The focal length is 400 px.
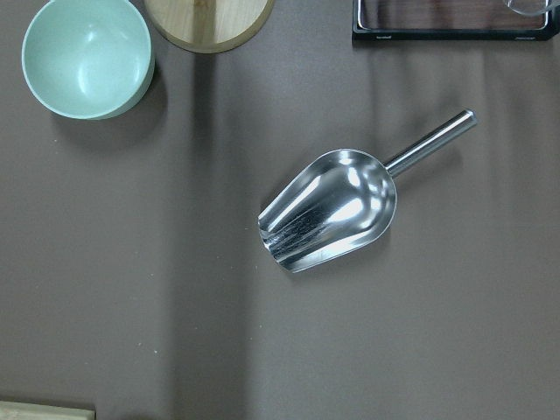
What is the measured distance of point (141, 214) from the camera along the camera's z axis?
449 mm

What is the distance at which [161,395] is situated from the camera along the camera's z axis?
438 millimetres

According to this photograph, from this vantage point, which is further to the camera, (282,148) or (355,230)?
(282,148)

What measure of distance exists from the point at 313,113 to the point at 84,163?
26.3 cm

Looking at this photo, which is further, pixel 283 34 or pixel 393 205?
pixel 283 34

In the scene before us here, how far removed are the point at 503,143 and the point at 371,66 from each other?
16.3 cm

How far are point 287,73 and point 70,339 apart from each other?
1.247 ft

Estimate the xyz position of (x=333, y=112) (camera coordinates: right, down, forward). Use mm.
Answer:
(57, -105, 442)

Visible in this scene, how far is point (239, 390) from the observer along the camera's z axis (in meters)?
0.433

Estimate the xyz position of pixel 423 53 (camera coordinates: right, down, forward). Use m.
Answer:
(0.154, -0.168, 0.439)

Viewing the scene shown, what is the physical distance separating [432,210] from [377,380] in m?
0.188

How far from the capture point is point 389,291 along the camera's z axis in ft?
1.404

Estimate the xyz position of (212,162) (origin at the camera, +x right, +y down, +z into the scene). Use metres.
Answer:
(-0.076, -0.051, 0.447)

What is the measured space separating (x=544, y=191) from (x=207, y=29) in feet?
1.313

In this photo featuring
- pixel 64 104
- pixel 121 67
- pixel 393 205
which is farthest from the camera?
pixel 121 67

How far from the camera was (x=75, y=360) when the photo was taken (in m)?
0.446

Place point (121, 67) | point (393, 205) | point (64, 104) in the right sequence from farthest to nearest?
point (121, 67), point (64, 104), point (393, 205)

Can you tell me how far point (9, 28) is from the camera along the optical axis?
470 mm

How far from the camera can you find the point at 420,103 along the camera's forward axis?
0.436 m

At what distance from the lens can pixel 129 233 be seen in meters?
0.449

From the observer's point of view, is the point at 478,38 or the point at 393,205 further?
the point at 478,38

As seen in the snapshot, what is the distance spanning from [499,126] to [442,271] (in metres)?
0.166

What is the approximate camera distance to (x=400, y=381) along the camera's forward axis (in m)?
0.423
